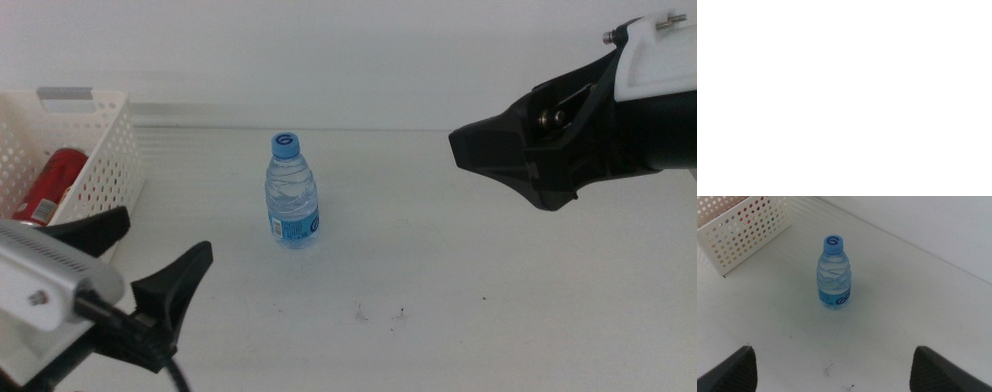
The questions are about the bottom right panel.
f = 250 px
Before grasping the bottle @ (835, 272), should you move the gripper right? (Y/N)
Y.
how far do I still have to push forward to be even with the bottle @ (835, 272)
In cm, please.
About 33 centimeters.
